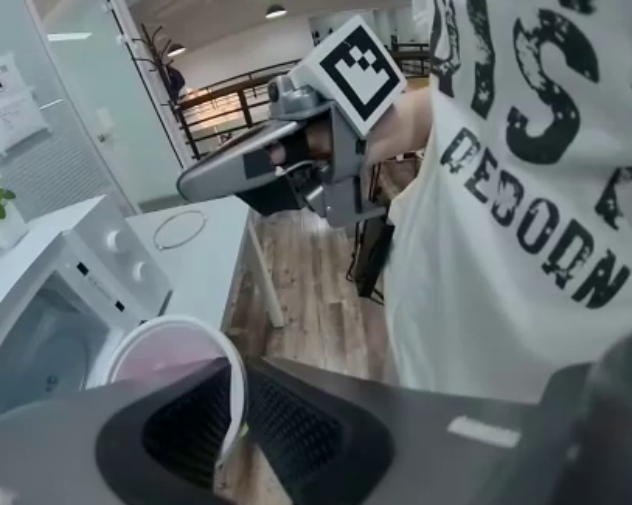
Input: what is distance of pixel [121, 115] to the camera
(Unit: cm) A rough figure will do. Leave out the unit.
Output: 121
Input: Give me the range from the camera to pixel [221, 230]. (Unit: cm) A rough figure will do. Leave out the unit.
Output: 58
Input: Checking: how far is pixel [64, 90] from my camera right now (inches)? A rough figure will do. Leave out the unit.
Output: 24
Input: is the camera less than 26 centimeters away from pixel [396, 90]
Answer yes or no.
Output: yes
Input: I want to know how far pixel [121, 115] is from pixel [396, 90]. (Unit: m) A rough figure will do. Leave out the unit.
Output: 2.05
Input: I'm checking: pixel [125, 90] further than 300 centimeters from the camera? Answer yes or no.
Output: no
